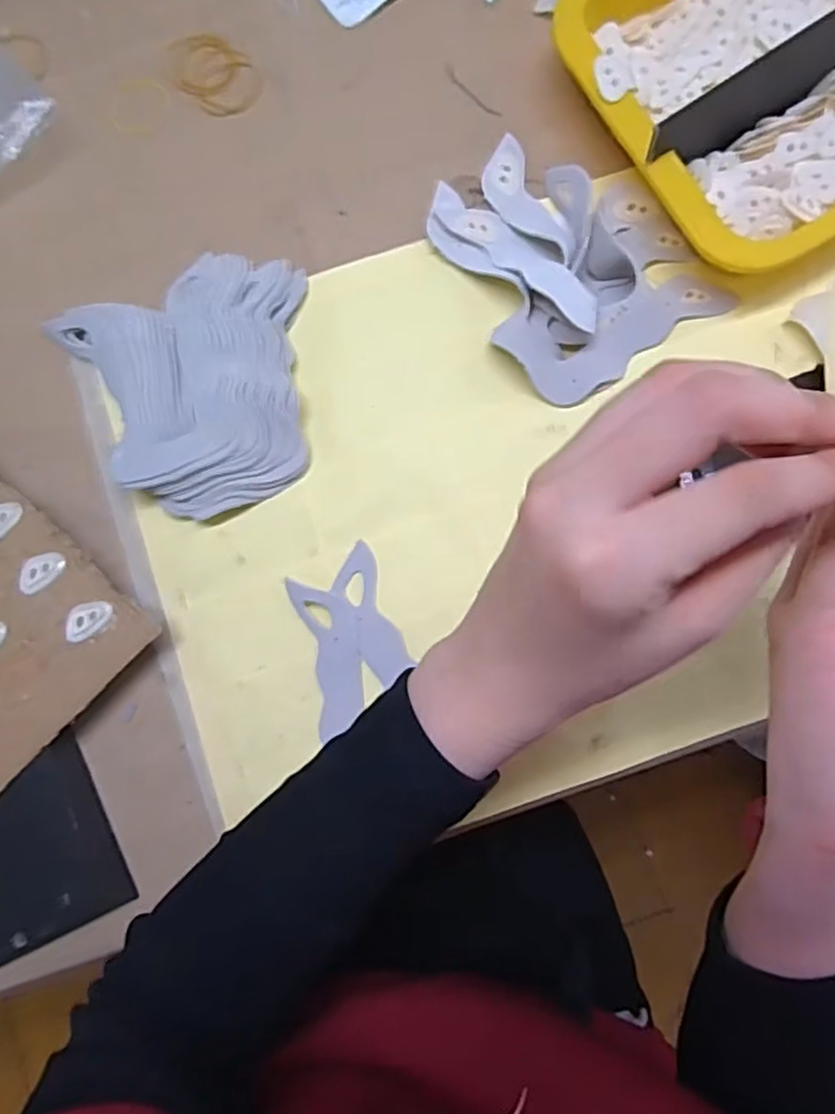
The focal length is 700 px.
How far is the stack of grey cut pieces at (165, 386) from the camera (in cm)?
39.2
